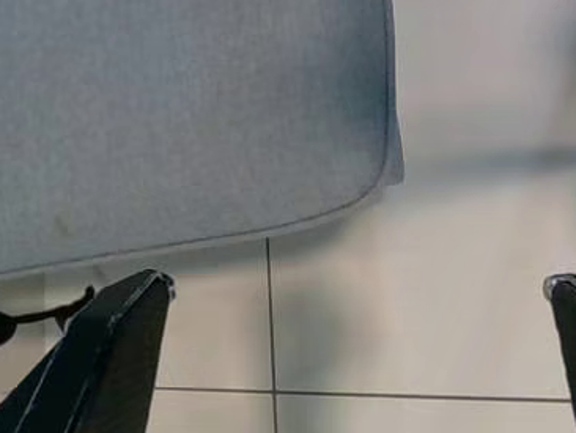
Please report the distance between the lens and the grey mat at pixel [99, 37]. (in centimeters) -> Around 45 centimeters
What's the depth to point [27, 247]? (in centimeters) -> Around 49 centimeters
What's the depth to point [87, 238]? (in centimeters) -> Around 46 centimeters
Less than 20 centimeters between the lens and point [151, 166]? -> No
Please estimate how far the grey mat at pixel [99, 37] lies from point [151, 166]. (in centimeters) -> Around 10 centimeters
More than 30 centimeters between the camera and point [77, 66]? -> Yes
